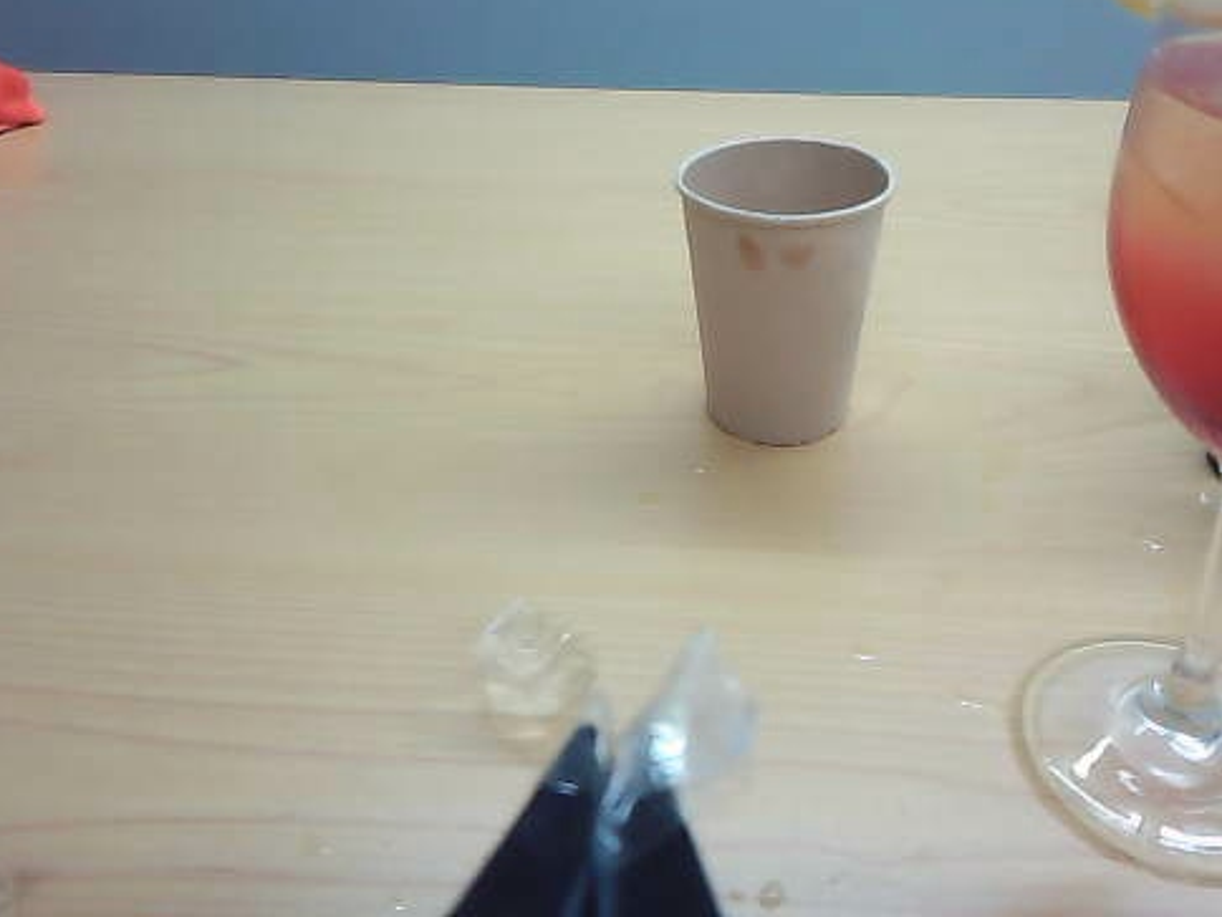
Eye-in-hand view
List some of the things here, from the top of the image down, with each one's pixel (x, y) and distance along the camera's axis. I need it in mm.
white paper cup: [783, 231]; 360 mm
clear ice cube: [539, 673]; 313 mm

